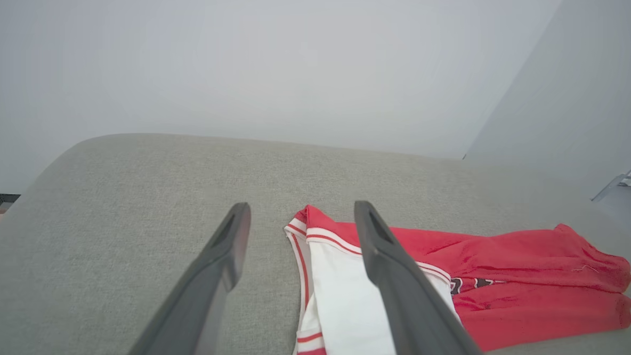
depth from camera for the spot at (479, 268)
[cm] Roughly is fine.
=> 32
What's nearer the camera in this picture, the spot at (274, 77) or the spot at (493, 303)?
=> spot at (493, 303)
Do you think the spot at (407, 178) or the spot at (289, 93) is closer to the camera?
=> spot at (407, 178)
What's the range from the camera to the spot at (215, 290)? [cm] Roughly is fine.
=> 7
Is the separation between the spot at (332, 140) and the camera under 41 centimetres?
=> Nope.
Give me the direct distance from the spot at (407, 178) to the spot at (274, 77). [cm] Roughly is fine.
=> 38
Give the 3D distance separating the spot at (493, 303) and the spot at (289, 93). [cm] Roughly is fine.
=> 56
